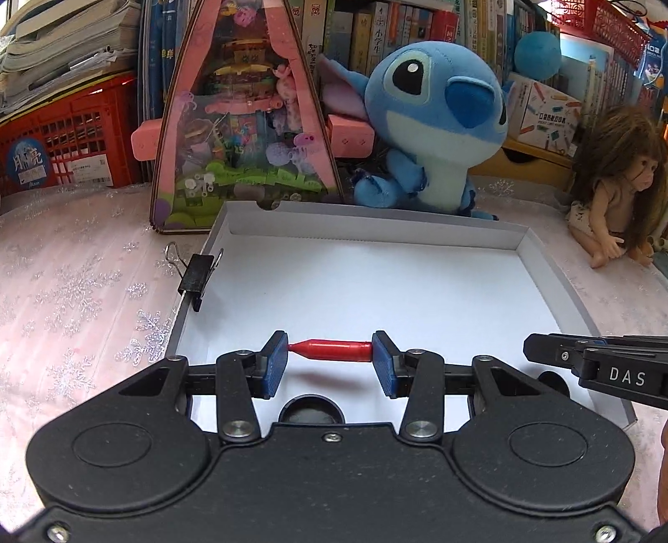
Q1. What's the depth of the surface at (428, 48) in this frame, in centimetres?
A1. approx. 21.2 centimetres

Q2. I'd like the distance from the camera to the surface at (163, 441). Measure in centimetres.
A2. approx. 5.0 centimetres

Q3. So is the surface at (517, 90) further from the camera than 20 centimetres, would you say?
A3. yes

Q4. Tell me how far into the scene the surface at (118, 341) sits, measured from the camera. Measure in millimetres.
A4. approx. 169 millimetres

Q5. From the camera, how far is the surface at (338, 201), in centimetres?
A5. approx. 27.2 centimetres

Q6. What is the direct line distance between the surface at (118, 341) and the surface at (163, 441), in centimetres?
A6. approx. 16.2 centimetres

